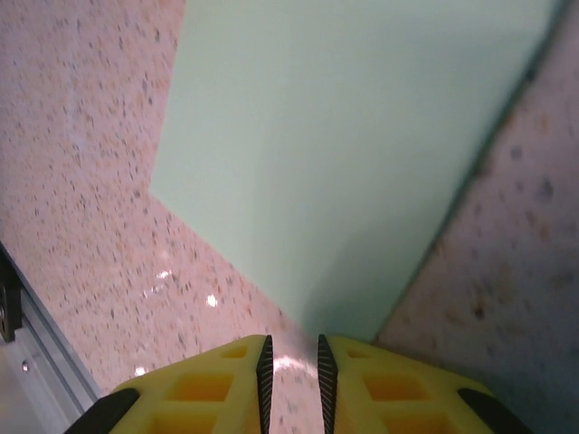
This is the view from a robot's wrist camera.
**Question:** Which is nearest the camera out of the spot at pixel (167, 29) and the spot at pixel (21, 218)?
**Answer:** The spot at pixel (167, 29).

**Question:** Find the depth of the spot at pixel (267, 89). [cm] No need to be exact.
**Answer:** 9 centimetres.

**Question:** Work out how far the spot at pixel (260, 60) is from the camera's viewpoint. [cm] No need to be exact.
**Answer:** 9 centimetres.

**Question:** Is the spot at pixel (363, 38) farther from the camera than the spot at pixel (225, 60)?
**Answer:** No.

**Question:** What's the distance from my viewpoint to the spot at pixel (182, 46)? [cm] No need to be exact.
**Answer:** 11 centimetres.

